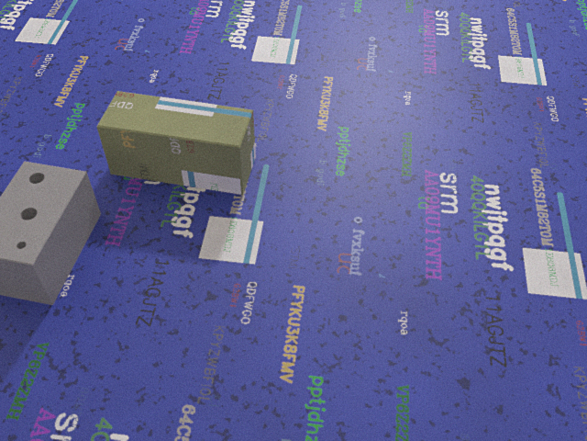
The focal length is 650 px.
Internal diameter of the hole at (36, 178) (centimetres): 0.8
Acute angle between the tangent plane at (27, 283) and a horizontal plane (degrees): 90
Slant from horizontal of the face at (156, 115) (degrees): 0
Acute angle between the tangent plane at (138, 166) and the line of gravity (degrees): 0
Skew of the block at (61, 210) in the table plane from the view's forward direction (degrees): 12
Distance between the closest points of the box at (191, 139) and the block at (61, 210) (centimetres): 2.9
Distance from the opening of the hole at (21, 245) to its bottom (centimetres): 0.4
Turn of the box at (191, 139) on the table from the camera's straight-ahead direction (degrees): 79
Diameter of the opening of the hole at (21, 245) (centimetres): 0.4
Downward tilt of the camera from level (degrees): 50
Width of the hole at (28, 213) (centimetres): 0.8
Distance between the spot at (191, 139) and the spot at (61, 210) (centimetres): 7.5
